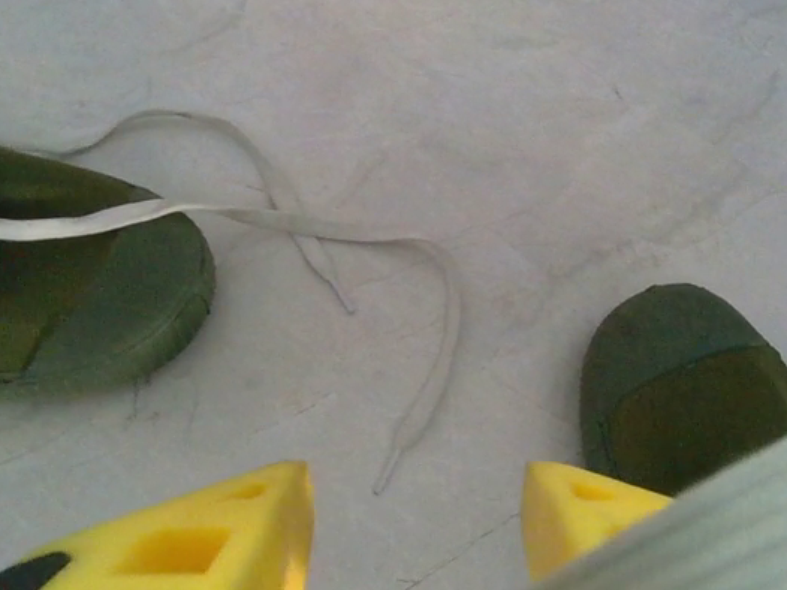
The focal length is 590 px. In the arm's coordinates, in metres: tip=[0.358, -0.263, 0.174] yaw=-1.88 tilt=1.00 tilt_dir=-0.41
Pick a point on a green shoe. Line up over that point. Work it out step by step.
Green shoe: at (686, 390)
Going straight down, the gripper lands at: (355, 567)
Offset right in the picture ≈ 0.126 m
Offset up in the picture ≈ 0.059 m
Picture right, in the arm's axes = (cos(yaw), sin(yaw)) = (cos(-1.88), sin(-1.88)) = (-0.304, -0.953)
Picture up, in the arm's axes = (-sin(yaw), cos(yaw)) = (0.953, -0.304)
Move = offset right * picture right + offset up * picture up = 0.126 * (-0.304, -0.953) + 0.059 * (0.953, -0.304) = (0.018, -0.138) m
Target = tip + move = (0.358, -0.263) + (0.018, -0.138) = (0.376, -0.401) m
Distance to move = sqrt(0.018^2 + (-0.138)^2) = 0.139 m
Lined up to begin with (within 0.02 m)? 0.139 >= 0.02, so no
